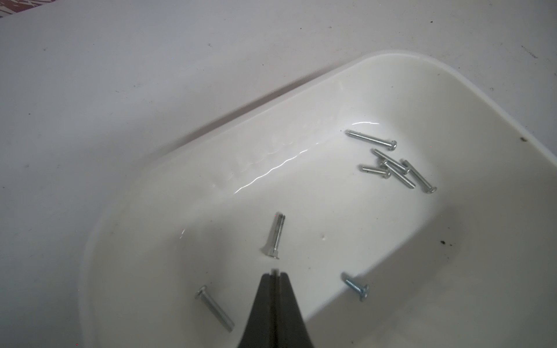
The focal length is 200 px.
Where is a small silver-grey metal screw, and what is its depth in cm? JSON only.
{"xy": [202, 294], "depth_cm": 14.1}
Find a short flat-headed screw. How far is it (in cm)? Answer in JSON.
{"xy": [403, 169], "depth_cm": 17.4}
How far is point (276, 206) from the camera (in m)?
0.164
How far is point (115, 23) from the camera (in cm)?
25.1
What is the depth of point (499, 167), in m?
0.133
